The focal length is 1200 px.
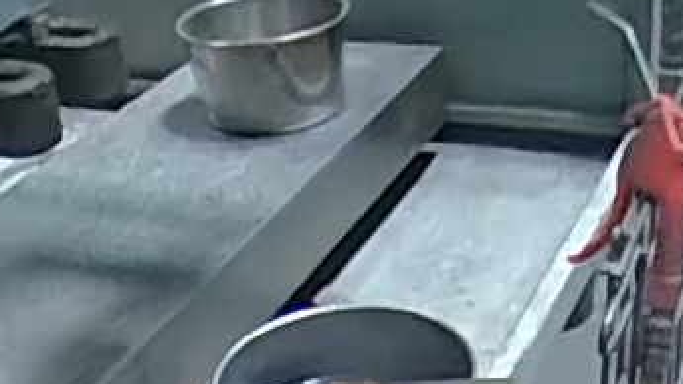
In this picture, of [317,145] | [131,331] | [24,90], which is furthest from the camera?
[317,145]

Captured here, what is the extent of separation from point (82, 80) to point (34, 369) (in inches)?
12.25

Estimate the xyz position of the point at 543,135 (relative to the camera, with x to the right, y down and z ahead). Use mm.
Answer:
(201, -56, 1222)

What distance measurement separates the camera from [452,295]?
3.391 feet

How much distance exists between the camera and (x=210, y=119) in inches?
42.98

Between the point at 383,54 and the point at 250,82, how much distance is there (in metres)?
0.16

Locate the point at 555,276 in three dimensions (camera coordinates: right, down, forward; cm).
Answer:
(17.0, 6.7, 97.2)

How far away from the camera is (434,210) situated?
3.756 ft

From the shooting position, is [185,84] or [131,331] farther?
[185,84]

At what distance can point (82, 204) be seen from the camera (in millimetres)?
966

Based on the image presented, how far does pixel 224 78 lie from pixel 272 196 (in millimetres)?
162

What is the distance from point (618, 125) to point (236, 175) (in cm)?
42.0

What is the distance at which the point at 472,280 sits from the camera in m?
1.05

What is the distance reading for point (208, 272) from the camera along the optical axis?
864 mm

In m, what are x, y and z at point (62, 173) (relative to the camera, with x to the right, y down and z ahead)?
(-0.234, -0.016, 0.993)

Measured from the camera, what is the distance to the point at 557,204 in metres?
1.15

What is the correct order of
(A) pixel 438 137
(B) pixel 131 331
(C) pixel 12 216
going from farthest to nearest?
(A) pixel 438 137, (C) pixel 12 216, (B) pixel 131 331

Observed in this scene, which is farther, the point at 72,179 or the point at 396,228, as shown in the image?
the point at 396,228

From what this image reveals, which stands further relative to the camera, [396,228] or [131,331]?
[396,228]

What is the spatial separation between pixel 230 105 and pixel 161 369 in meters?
0.35

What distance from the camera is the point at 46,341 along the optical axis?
0.77 metres

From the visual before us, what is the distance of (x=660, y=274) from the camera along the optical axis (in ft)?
2.57

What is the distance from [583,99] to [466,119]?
4.61 inches
